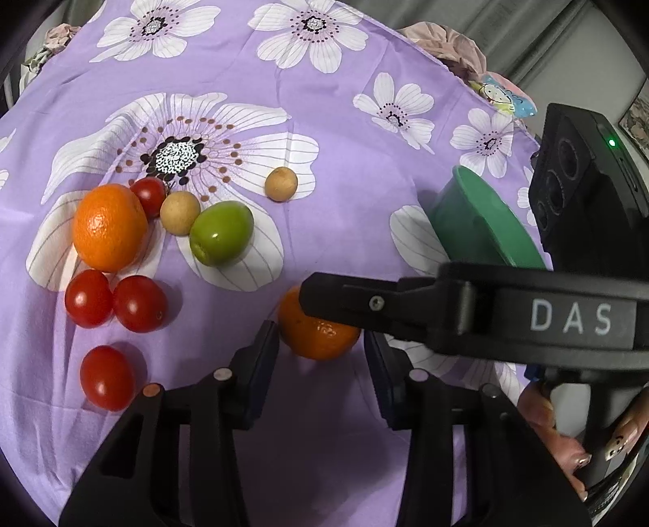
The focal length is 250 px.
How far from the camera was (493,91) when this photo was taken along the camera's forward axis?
0.473 meters

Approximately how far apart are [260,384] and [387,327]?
0.048 metres

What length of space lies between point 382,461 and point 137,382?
0.125m

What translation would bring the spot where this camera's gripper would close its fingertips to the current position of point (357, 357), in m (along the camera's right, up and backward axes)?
(0.019, -0.020, -0.009)

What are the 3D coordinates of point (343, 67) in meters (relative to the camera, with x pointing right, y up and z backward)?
(0.039, 0.419, -0.403)

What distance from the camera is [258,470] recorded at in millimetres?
77

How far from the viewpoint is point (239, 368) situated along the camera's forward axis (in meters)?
0.079

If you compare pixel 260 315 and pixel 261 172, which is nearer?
pixel 260 315

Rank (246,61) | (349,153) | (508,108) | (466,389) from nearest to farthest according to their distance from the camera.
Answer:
(466,389) < (349,153) < (246,61) < (508,108)

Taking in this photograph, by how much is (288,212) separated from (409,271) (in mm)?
105

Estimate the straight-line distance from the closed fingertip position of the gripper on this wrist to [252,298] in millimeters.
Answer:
45

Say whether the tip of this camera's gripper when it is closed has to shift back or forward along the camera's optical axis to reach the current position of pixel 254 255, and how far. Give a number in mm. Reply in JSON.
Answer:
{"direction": "forward", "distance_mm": 22}

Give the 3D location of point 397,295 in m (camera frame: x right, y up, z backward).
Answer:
(0.021, -0.009, -0.070)

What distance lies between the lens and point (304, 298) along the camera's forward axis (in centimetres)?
9.9

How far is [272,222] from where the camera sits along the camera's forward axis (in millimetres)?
174

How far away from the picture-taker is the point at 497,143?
1.776 feet

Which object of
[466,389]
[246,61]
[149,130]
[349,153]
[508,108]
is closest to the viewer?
[466,389]

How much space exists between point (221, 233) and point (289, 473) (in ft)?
0.396

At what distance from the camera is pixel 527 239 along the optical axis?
271 mm

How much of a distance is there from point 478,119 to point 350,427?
76.2 centimetres

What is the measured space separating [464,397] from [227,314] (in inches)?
4.62

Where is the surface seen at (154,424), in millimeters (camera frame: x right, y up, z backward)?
(-49, -45, -47)

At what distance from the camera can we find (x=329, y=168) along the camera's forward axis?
8.75 inches

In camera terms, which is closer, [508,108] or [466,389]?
[466,389]

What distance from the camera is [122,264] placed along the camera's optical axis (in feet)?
0.301

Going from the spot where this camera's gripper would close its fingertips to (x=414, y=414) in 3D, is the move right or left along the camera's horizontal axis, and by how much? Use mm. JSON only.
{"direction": "right", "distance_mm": 28}

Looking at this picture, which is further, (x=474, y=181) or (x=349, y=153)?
(x=474, y=181)
